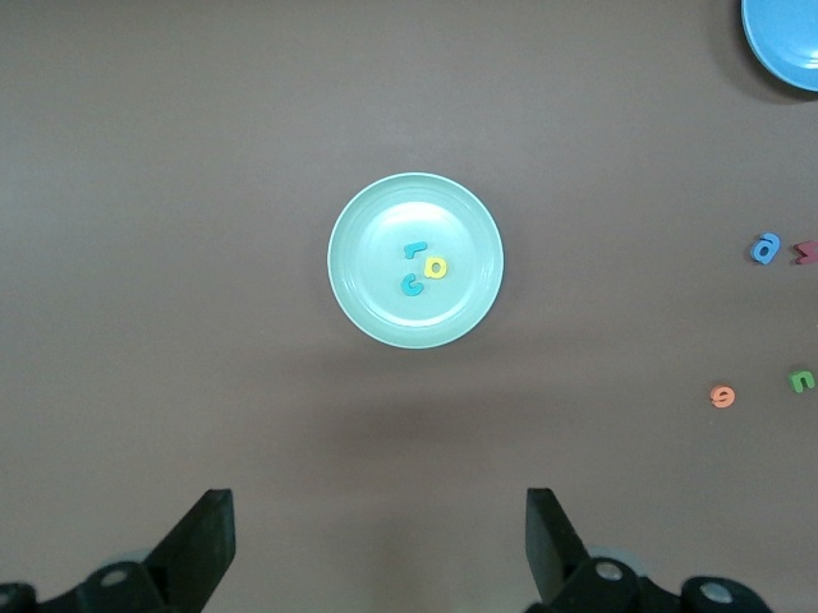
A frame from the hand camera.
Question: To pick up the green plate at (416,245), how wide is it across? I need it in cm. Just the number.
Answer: 19.7

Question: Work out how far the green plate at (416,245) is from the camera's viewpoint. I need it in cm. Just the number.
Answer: 57.1

